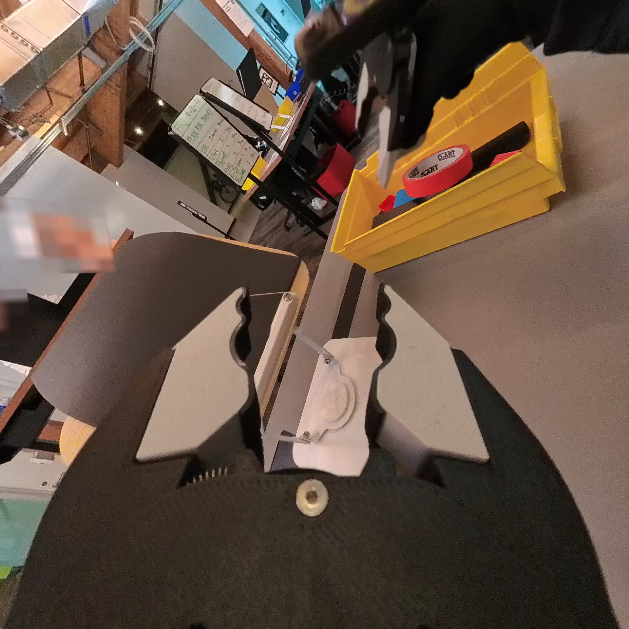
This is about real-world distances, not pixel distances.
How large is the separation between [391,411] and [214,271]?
365 millimetres

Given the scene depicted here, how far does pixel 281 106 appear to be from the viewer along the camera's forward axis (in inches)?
103.21

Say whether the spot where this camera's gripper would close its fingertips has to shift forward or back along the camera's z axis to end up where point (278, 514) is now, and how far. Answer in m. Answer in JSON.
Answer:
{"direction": "back", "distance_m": 0.105}

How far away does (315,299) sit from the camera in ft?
2.126

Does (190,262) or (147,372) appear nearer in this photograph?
(147,372)

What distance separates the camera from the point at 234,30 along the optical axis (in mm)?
3296

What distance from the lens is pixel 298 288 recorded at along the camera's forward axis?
358 millimetres

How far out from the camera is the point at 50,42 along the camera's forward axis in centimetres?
235.1

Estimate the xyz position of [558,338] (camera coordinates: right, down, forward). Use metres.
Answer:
(0.230, 0.022, 0.249)

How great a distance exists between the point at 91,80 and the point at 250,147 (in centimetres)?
493.8

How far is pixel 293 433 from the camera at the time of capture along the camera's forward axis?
0.490 meters

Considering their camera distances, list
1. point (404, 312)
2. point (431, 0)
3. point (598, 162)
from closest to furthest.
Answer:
point (404, 312), point (431, 0), point (598, 162)

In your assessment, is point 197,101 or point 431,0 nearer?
point 431,0

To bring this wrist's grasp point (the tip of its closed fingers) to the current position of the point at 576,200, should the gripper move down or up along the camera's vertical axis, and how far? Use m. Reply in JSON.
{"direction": "up", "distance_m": 0.110}

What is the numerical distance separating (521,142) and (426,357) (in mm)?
453

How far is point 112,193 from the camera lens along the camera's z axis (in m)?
3.868

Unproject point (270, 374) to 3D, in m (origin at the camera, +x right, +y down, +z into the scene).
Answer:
(-0.052, 0.071, 0.315)

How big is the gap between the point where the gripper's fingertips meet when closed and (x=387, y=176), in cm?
26.9

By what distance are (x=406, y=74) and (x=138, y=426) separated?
339 mm

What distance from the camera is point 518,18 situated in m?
0.210

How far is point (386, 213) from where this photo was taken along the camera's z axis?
45.5 centimetres

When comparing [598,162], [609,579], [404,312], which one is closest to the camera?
[404,312]

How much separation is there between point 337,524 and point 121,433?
0.179 feet

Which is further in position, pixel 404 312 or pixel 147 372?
pixel 404 312

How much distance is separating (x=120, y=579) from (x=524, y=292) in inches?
14.37

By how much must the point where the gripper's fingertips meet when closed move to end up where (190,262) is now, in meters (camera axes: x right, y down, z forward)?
(-0.186, -0.062, 0.243)

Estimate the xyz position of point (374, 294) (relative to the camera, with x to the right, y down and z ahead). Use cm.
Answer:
(11.0, -3.6, 48.2)
